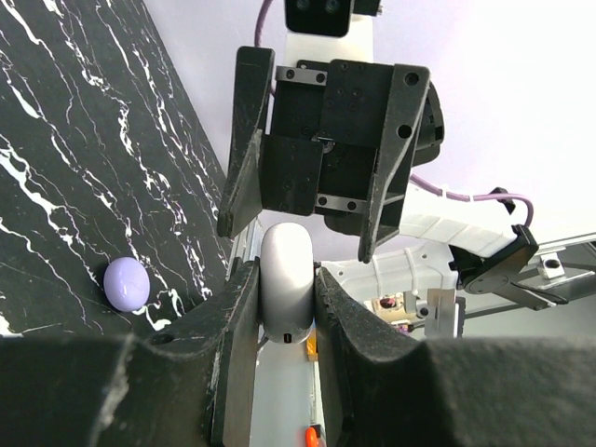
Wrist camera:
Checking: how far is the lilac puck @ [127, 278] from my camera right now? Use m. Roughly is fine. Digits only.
0.32
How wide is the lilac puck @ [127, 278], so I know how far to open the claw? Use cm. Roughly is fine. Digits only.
4
